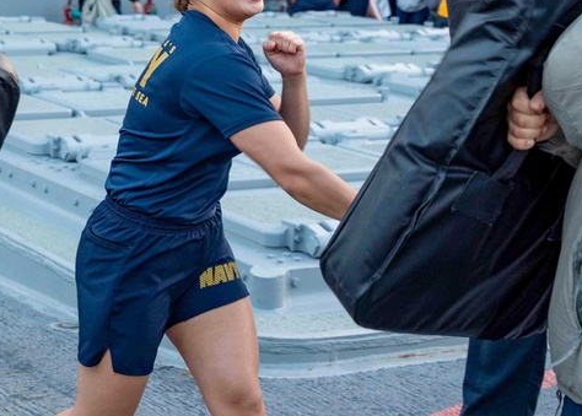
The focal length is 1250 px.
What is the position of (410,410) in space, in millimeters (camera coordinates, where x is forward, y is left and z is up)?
(4835, -462, -783)

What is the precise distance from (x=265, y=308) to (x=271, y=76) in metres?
5.25

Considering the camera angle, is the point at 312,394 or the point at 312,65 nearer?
the point at 312,394

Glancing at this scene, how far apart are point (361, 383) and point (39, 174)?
2.84 m

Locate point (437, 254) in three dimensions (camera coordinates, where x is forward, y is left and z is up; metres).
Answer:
(2.36, -0.28, -0.09)

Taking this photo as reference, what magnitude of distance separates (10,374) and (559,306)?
10.9ft

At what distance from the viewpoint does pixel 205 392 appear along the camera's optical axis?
3.20m

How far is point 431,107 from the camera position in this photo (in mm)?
2287

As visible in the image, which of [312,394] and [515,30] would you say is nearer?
[515,30]

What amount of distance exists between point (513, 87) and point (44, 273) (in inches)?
175

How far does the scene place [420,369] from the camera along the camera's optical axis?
5339mm

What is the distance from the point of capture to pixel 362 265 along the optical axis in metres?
2.38

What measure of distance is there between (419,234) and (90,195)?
460cm

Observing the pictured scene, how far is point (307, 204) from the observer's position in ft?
9.88

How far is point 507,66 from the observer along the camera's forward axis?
2186mm

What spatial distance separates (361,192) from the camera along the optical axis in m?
2.46

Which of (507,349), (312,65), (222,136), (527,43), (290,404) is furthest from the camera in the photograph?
(312,65)

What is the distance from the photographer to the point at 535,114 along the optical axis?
221 centimetres

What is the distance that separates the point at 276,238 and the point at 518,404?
1.99 m

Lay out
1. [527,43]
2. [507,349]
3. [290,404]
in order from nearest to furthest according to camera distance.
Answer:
[527,43], [507,349], [290,404]

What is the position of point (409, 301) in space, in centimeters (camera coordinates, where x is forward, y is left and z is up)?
(240, -23, -18)

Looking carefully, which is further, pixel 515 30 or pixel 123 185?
pixel 123 185

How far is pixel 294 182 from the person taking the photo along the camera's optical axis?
2.92 meters
